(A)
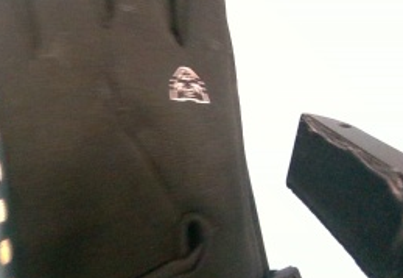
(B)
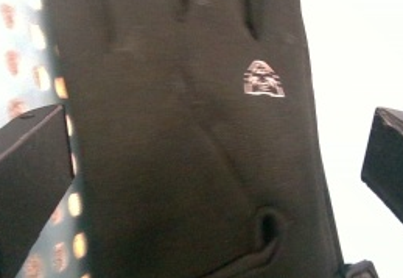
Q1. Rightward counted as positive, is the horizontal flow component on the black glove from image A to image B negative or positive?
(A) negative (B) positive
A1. (B)

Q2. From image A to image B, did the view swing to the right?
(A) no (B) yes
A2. (A)

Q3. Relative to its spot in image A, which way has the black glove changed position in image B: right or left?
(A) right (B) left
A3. (A)

